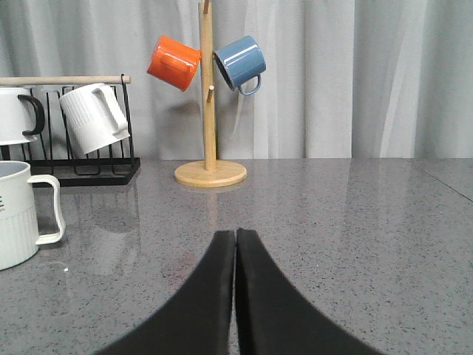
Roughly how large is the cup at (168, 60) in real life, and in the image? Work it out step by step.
True span: about 7.3 cm
Edge pixels: (152, 54), (194, 72)
Span in the image = sqrt((194 - 152)^2 + (72 - 54)^2) = 46 px
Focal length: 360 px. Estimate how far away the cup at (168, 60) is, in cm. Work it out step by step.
Distance from the camera = focal length * true span / span in the image = 360 * 7.3 / 46 = 57.1 cm
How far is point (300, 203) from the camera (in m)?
0.539
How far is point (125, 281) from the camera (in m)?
0.353
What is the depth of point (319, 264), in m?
0.379
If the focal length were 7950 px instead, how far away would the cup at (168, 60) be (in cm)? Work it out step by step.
Distance from the camera = focal length * true span / span in the image = 7950 * 7.3 / 46 = 1261.6 cm
